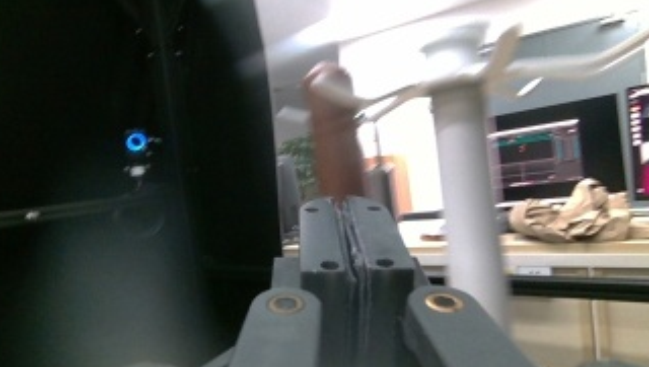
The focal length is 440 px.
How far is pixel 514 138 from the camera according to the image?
1601mm

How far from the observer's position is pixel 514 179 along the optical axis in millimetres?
1605

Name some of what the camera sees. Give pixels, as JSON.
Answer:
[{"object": "hanging ladle", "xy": [333, 140]}]

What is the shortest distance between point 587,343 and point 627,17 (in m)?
3.28

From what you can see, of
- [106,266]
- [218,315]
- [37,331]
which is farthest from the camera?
[218,315]

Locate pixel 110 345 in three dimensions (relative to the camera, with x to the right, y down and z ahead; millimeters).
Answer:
(-684, 519, 1341)

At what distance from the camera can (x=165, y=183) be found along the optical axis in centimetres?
152.0

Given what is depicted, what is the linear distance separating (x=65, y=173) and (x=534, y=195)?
1.54 metres

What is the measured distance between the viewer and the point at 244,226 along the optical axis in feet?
4.72

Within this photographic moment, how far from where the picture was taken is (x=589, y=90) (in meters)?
3.55

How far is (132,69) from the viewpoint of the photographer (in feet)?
4.91

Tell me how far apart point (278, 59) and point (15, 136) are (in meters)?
3.51

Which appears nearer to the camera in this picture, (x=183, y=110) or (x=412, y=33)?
(x=183, y=110)

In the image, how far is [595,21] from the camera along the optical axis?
11.874 feet

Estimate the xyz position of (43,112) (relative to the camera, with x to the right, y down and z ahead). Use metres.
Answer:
(-0.824, -0.208, 1.253)

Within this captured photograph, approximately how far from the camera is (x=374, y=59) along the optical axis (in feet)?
15.02

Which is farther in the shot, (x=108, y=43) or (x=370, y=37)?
(x=370, y=37)

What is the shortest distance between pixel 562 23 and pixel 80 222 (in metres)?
3.90
